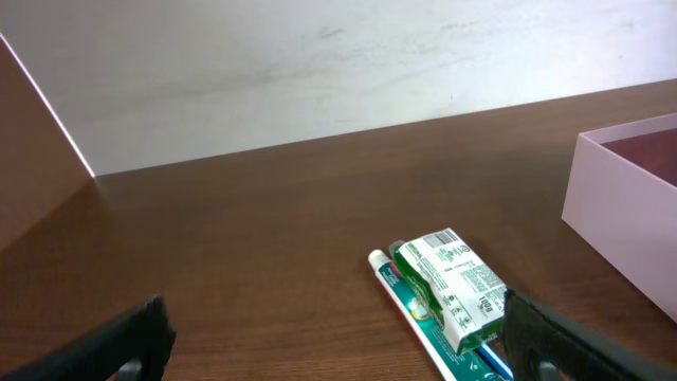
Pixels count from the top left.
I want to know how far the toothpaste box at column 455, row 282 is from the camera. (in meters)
0.245 m.
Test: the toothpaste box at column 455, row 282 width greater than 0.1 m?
No.
